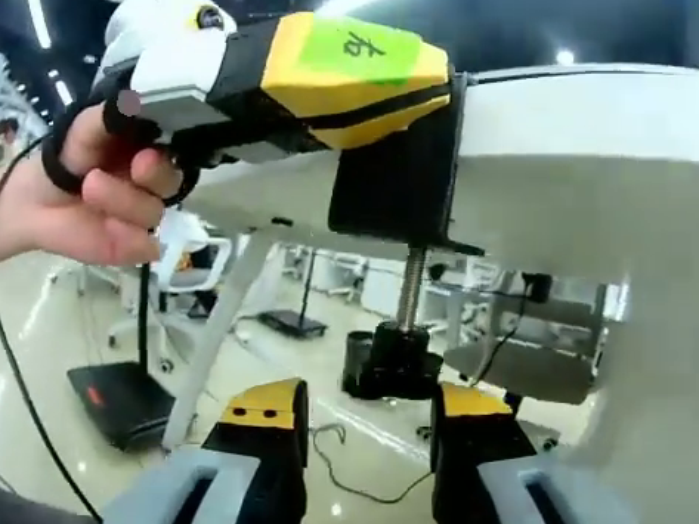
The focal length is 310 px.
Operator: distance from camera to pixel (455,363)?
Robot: 0.879 m
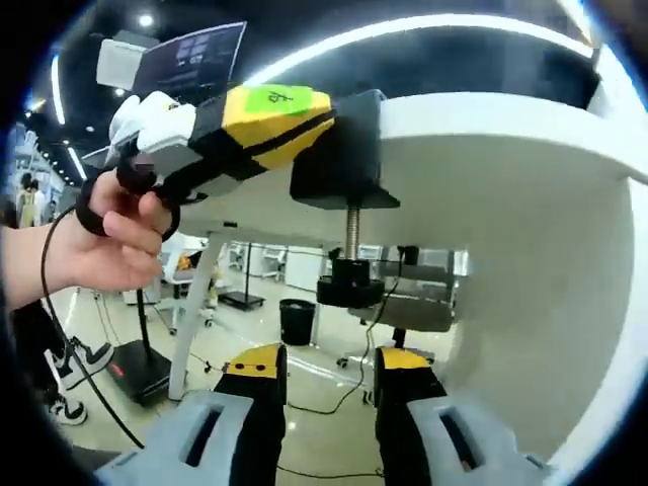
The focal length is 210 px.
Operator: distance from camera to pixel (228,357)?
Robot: 0.981 m
